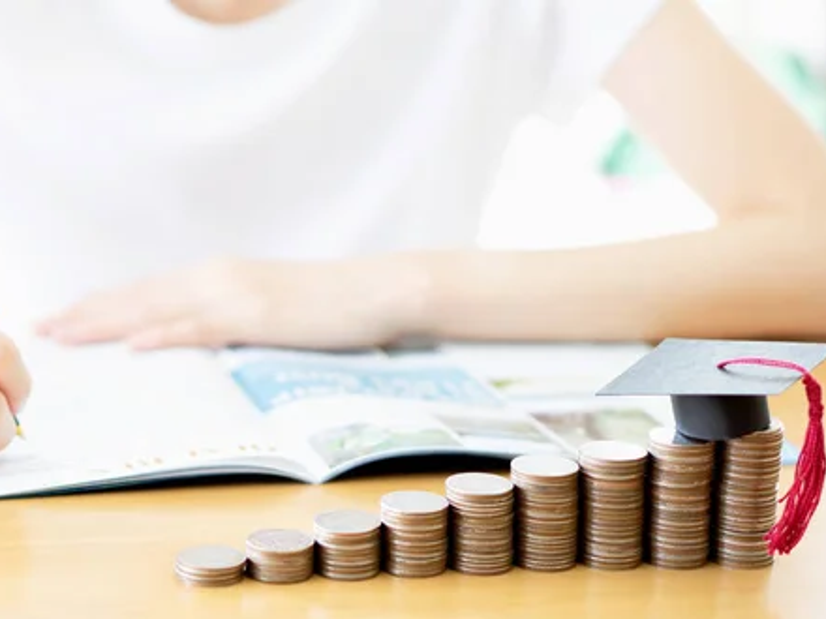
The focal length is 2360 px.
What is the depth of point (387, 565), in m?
0.787
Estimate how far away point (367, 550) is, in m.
0.778
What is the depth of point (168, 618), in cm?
74.7
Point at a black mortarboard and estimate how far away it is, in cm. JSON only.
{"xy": [718, 385], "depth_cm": 76.5}
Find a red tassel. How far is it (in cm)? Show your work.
Pixel: (804, 466)
Edges: (796, 364), (798, 543)
Size in the image = √((798 - 796)² + (543 - 364)²) = 179 px
Real size ≈ 6.0 cm
Distance from the camera = focal length · real size / size in the image = 2360 · 6.0 / 179 = 79.1 cm
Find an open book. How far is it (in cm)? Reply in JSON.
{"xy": [224, 424], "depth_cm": 91.8}
